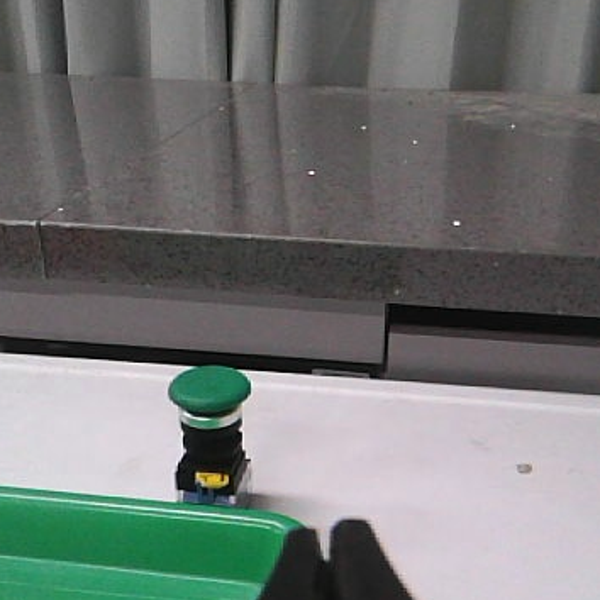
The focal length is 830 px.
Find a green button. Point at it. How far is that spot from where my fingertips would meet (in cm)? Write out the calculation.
Where the fingertips would meet: pixel (341, 589), depth ≈ 11.7 cm
Green button: pixel (207, 388), depth ≈ 38.7 cm
Ahead = object depth − fingertip depth = 38.7 − 11.7 = 27.0 cm
Right of the fingertips ≈ -5.5 cm
Down from the fingertips ≈ -1.8 cm
Straight-line distance = √(ahead² + right² + down²) = √(27.0² + (-5.5)² + (-1.8)²) = 27.6 cm
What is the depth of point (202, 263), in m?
0.53
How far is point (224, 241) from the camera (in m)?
0.52
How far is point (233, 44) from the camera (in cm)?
115.4
